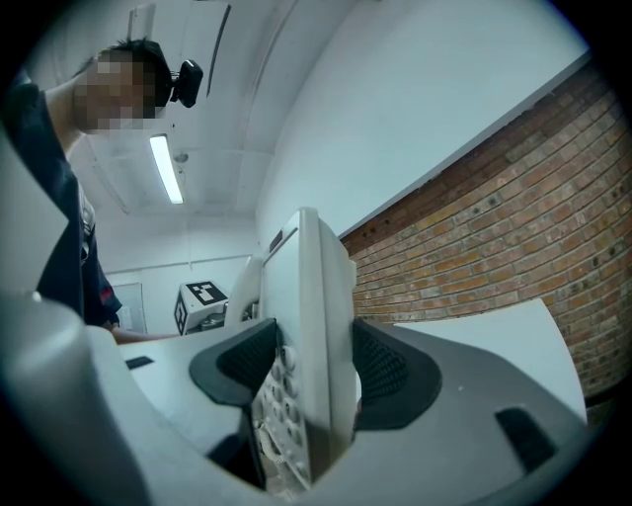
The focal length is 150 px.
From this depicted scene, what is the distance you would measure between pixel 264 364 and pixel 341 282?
72mm

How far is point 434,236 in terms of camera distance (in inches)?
24.71

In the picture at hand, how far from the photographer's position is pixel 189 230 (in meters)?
2.393

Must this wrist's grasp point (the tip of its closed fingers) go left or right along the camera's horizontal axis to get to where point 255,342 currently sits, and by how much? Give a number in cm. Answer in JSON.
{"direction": "left", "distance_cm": 2.7}

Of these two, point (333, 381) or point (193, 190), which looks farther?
point (193, 190)

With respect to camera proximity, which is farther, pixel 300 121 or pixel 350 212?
pixel 300 121

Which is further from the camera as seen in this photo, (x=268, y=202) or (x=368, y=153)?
(x=268, y=202)

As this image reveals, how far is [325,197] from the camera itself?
3.596 ft

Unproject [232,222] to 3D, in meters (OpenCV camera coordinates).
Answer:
(-1.779, -0.556, 2.909)

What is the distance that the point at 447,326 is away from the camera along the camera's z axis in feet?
1.728

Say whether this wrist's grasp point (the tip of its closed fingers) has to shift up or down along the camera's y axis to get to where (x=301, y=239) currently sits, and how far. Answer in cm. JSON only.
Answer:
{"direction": "up", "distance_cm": 5.9}

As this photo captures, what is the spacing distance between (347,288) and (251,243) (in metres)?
3.203

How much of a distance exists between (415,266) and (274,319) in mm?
855

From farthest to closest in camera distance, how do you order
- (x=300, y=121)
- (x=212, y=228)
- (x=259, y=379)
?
1. (x=212, y=228)
2. (x=300, y=121)
3. (x=259, y=379)

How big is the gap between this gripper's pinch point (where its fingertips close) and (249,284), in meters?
0.060

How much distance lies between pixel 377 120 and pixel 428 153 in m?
0.356

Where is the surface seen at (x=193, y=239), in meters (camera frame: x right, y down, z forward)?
(-2.372, -0.180, 2.397)

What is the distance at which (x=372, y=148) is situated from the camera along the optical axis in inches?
27.35

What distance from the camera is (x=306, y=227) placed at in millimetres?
92

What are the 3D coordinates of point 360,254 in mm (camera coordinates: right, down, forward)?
(325, 40, 1061)

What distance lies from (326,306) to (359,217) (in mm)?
842

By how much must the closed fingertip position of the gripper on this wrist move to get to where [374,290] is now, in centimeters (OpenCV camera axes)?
(41.2, 23.2, 87.1)

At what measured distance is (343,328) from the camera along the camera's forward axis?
85 mm

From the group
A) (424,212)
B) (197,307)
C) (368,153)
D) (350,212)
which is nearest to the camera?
(197,307)

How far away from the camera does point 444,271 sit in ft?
1.952

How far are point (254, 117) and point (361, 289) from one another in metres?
2.115

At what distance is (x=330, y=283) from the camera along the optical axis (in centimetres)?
8.9
